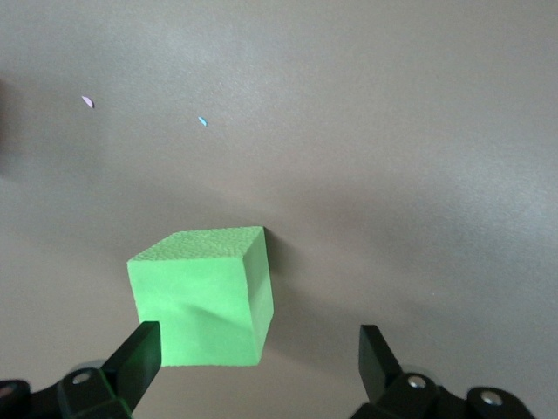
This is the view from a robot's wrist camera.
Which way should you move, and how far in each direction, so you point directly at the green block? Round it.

0.03 m left, then 0.03 m up

